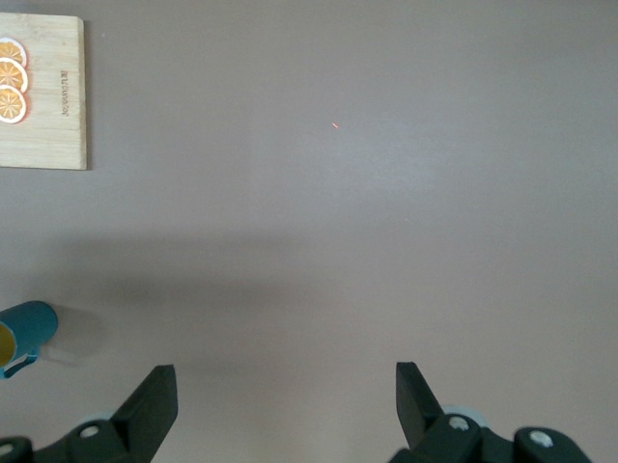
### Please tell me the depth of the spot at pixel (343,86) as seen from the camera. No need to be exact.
24 inches

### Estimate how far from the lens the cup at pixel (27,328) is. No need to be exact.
23 inches

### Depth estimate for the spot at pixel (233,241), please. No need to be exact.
25 inches

